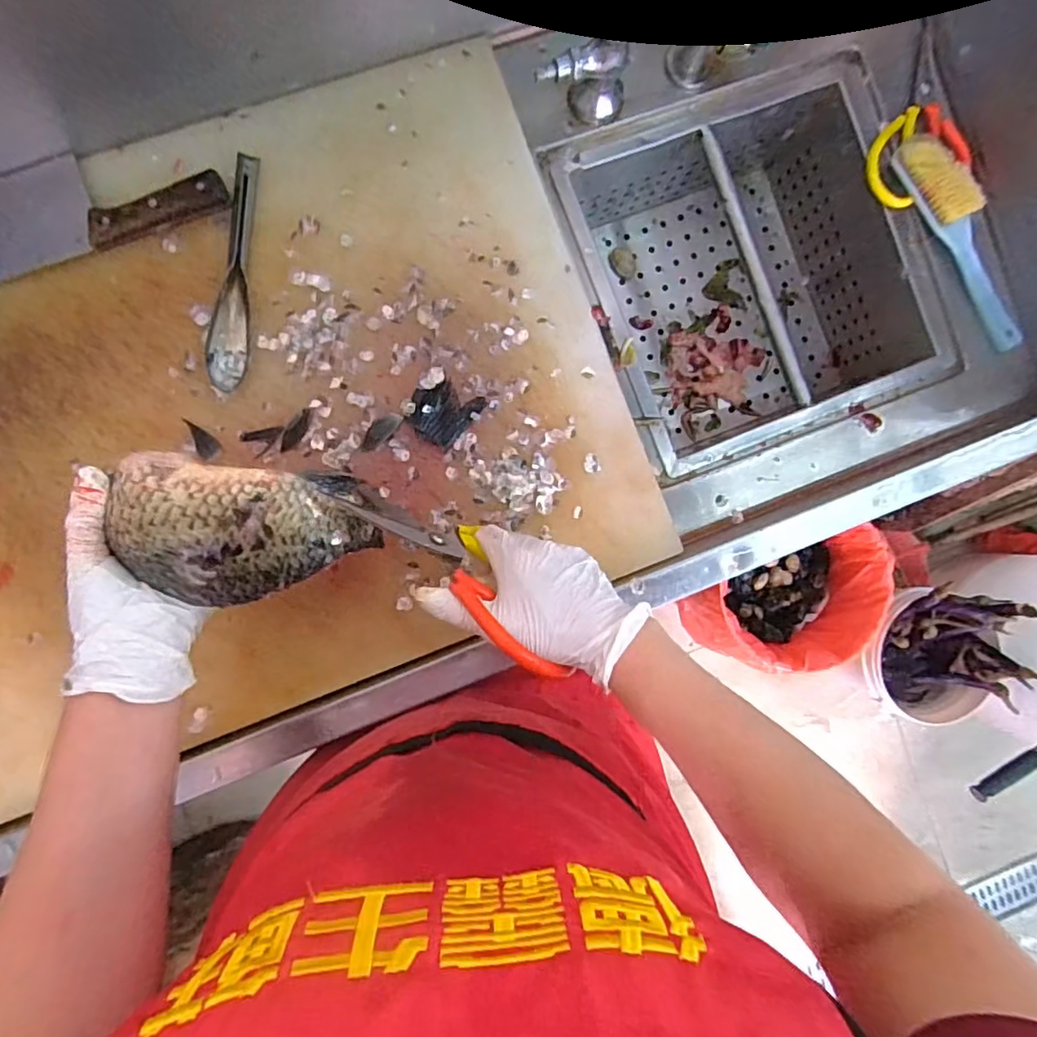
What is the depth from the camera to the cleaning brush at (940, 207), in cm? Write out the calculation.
Opposite edges: (907, 137), (1022, 341)
Actual span parallel to the image plane ≈ 22.9 cm
Span in the image = √((1022 - 907)² + (341 - 137)²) = 234 px
Focal length ≈ 570 px
Depth = focal length · actual span / span in the image = 570 · 22.9 / 234 = 55.8 cm
